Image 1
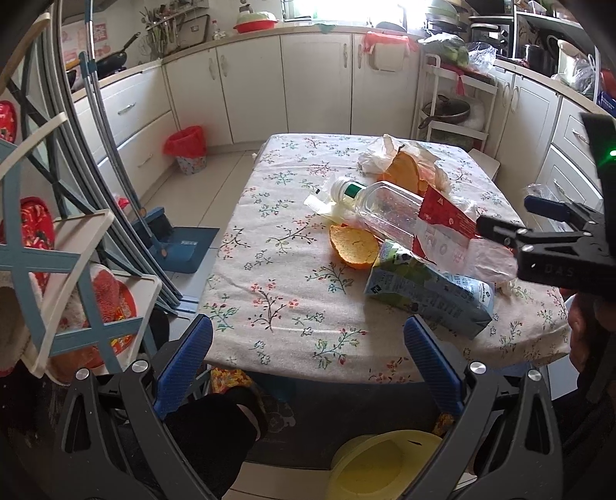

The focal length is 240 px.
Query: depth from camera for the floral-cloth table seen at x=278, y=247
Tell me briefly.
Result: Estimated at 0.284 m.
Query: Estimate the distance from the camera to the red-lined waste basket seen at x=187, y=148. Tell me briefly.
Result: Depth: 1.163 m.
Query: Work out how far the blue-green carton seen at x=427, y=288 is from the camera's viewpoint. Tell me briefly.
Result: Close to 0.186 m.
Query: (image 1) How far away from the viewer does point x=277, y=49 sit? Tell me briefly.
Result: About 0.904 m from the camera.
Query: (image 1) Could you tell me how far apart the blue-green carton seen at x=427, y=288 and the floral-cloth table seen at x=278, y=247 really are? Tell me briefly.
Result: They're about 0.175 m apart.
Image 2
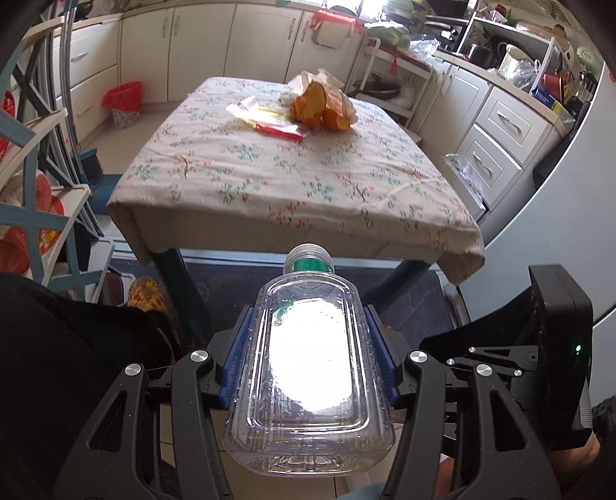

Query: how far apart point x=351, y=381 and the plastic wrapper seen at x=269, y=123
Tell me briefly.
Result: roughly 0.367 m
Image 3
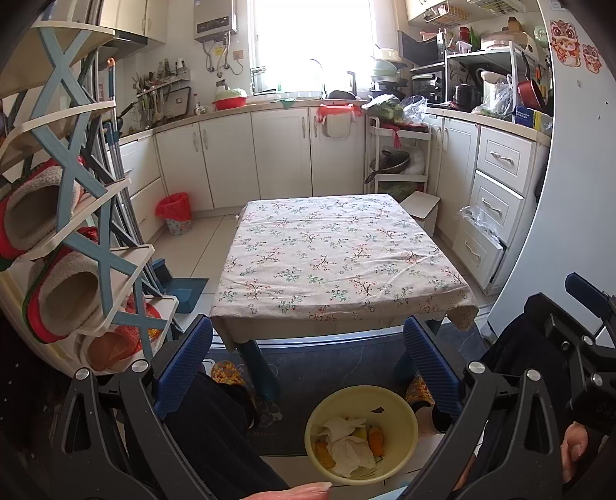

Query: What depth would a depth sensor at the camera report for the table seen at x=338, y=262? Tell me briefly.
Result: 0.497 m from the camera.
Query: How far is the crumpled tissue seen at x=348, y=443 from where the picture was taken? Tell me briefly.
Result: Approximately 0.417 m.
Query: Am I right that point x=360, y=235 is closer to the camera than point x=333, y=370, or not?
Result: yes
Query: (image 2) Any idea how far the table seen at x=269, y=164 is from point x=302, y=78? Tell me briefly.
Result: Best guess: 0.254 m.
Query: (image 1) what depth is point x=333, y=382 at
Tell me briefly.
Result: 0.184 m.
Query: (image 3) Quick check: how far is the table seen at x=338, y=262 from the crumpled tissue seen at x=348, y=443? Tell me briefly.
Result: I'd say 0.438 m.
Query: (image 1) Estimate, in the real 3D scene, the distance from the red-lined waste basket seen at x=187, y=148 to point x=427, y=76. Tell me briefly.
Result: 1.391 m
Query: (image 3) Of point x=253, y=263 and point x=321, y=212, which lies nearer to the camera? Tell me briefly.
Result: Point x=253, y=263, by the look of it.
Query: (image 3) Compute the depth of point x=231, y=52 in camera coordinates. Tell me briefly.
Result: About 1.405 m.
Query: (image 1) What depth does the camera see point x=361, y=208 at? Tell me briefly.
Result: The depth is 0.259 m.
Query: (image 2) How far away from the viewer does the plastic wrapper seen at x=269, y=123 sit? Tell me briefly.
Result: About 0.335 m.
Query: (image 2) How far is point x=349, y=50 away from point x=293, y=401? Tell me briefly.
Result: They're about 1.515 m apart.
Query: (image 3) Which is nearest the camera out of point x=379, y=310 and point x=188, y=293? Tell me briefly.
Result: Point x=379, y=310 is in front.
